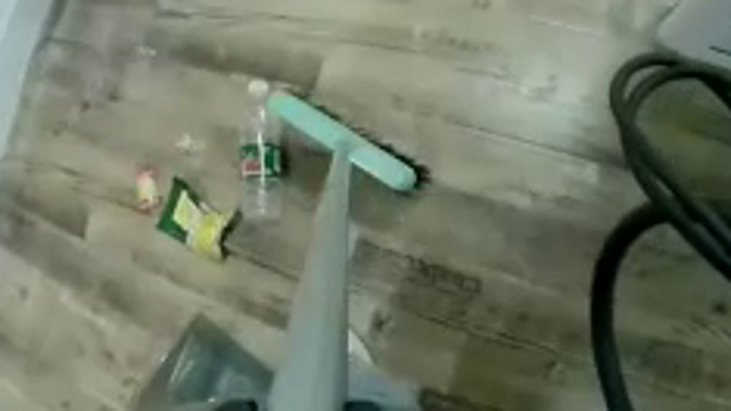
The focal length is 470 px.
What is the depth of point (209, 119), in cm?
90.2
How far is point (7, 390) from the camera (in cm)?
100.2
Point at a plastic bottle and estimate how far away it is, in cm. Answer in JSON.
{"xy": [259, 154], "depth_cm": 78.7}
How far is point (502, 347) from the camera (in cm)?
69.6
